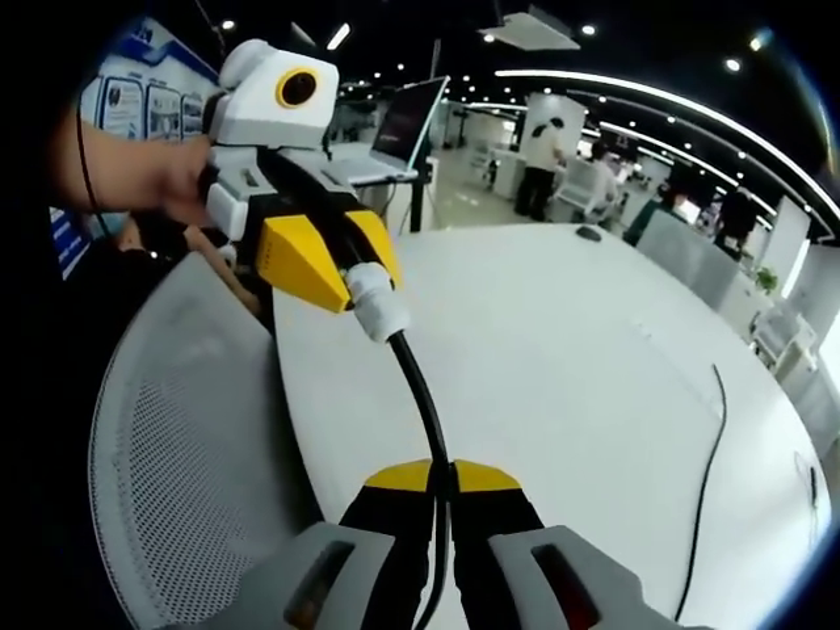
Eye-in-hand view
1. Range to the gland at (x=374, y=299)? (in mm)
103
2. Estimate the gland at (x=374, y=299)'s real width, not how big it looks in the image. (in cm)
1.8
